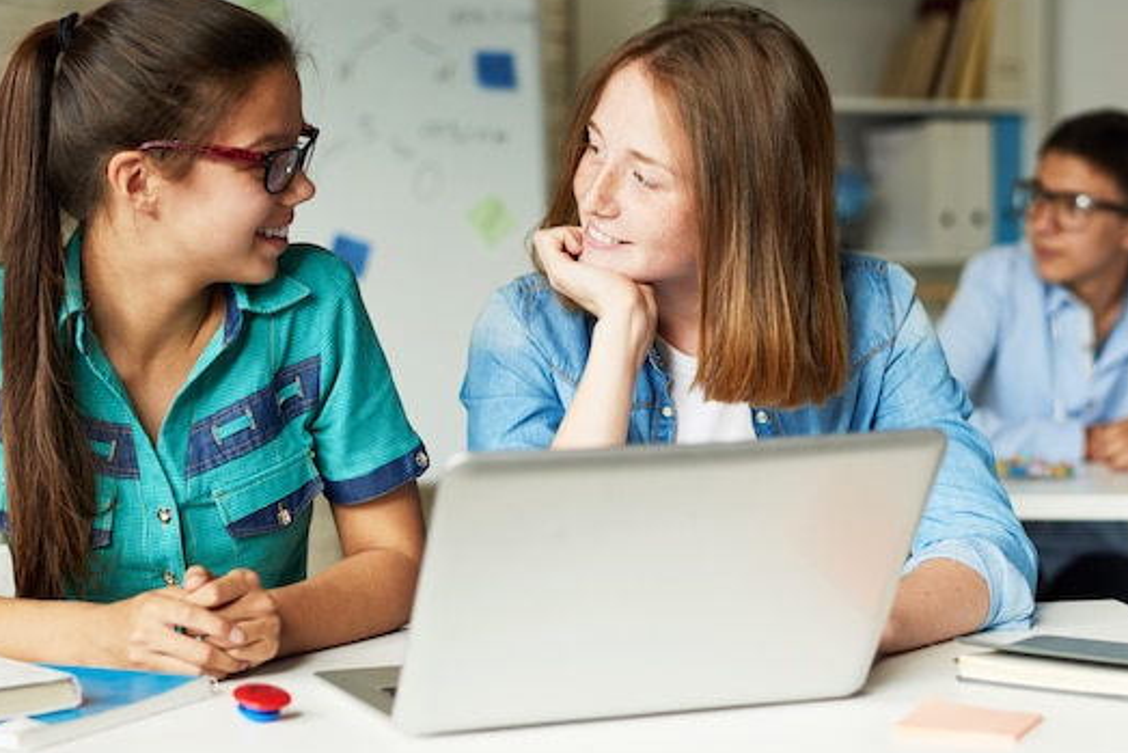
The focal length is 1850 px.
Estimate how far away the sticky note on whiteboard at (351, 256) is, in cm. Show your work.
Endpoints: (333, 237), (366, 270)
Real span ~ 11.1 cm
Apparent span = sqrt((366 - 333)**2 + (270 - 237)**2) = 47 px
Depth = focal length * real span / apparent span = 1850 * 11.1 / 47 = 436.9 cm
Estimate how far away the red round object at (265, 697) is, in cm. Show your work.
Endpoints: (232, 692), (291, 700)
Real span ~ 4.4 cm
Apparent span = sqrt((291 - 232)**2 + (700 - 692)**2) = 60 px
Depth = focal length * real span / apparent span = 1850 * 4.4 / 60 = 135.7 cm
